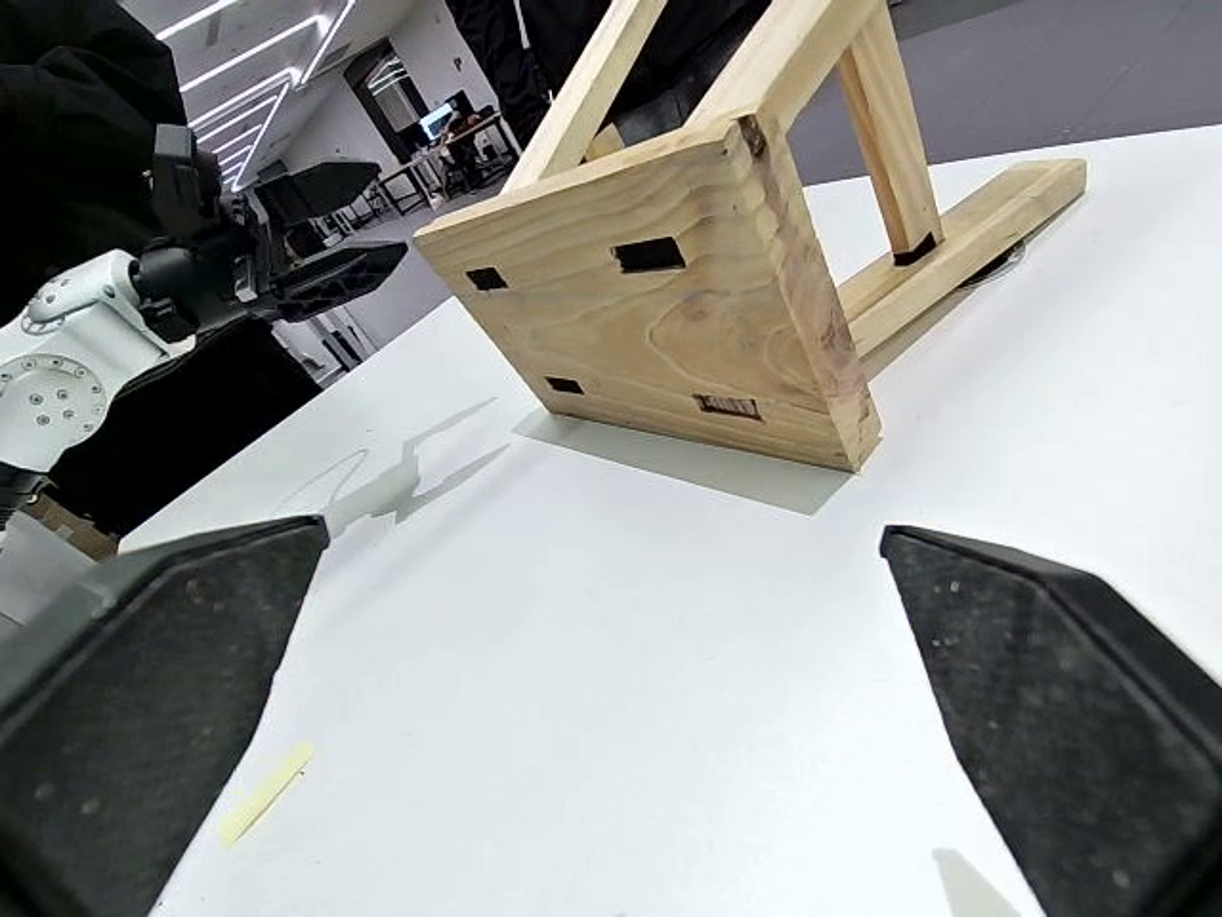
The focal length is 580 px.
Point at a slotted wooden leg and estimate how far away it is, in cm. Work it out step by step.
Position in the image: (871, 67)
Edges: (861, 140), (918, 125)
Apparent size = sqrt((918 - 861)^2 + (140 - 125)^2) = 59 px
Actual size: about 2.7 cm
Distance = focal length * actual size / apparent size = 580 * 2.7 / 59 = 26.5 cm
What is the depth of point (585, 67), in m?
0.314
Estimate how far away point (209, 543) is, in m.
0.072
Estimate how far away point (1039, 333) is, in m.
0.252
